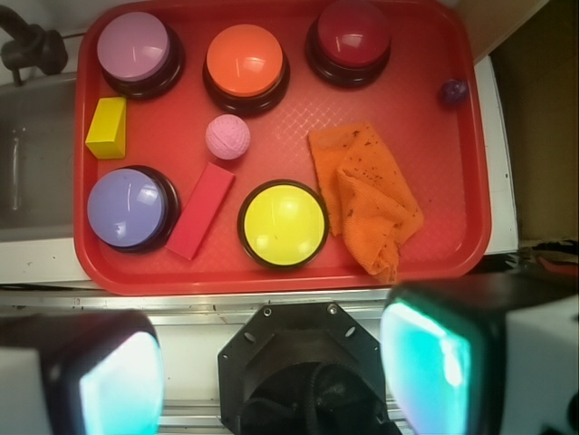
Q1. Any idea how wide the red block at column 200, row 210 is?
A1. 0.03 m

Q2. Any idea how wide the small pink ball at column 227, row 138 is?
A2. 0.04 m

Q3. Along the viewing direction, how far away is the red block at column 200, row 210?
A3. 0.28 m

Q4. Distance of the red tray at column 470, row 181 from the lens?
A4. 0.29 m

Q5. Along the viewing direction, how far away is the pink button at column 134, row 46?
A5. 0.27 m

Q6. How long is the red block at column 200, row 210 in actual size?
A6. 0.09 m

